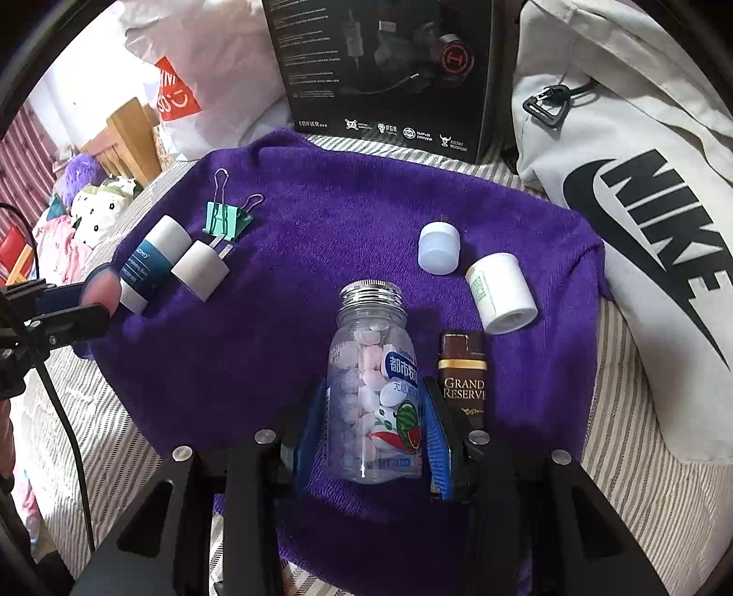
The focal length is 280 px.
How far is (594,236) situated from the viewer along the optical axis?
0.375 ft

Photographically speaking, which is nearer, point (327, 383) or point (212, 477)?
point (212, 477)

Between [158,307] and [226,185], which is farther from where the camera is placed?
[226,185]

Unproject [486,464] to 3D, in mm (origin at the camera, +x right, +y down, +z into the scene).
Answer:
(31, 41, 64)

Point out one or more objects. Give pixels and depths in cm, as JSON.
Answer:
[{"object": "brown box", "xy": [463, 381], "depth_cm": 11.7}, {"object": "candy bottle", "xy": [374, 385], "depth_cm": 9.4}]

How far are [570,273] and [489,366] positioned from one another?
0.218 ft

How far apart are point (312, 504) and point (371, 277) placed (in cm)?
12.3

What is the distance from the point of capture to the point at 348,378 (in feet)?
0.326

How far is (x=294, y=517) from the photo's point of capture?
100 millimetres

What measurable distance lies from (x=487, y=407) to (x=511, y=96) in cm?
23.2

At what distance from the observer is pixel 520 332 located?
133mm

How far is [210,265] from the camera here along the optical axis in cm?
15.4

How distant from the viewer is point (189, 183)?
208 mm

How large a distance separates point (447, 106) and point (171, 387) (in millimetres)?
288

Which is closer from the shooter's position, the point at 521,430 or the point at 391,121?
the point at 521,430

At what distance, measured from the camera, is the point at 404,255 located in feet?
0.537

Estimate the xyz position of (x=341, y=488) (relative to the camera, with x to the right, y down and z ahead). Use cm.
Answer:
(-1.4, 7.9, 10.7)

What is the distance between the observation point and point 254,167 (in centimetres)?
20.2
